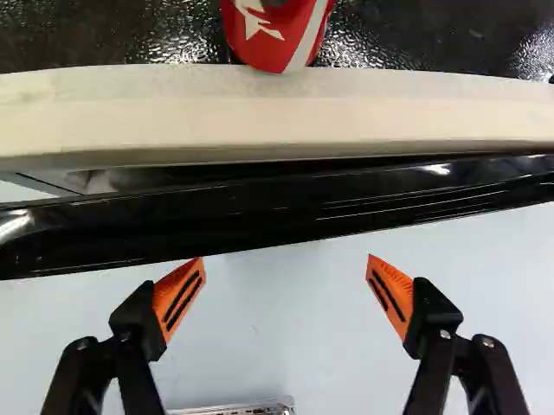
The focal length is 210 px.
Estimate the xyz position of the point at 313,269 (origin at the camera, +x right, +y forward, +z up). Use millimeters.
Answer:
(123, 902, -228)

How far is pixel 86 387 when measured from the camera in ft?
0.310

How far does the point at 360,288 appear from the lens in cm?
91.9

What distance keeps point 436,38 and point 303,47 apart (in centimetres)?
11.3

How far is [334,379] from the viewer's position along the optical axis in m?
0.841

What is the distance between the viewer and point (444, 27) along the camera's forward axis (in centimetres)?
15.3

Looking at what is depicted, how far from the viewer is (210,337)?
0.801 meters

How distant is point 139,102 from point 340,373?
1064 millimetres

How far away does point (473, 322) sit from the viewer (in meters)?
0.969

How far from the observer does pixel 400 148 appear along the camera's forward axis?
13.8 centimetres

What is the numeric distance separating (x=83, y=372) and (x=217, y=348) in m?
0.848

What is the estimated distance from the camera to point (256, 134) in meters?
0.118

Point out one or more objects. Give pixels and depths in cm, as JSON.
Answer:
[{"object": "pale strip", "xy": [277, 112], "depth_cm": 12.1}, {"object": "red drink", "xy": [279, 39], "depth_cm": 11.9}]

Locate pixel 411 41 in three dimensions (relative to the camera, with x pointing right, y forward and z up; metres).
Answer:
(0.092, 0.148, 0.128)

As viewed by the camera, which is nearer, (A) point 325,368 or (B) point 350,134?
(B) point 350,134

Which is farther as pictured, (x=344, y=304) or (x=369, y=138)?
(x=344, y=304)

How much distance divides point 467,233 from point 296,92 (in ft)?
4.280
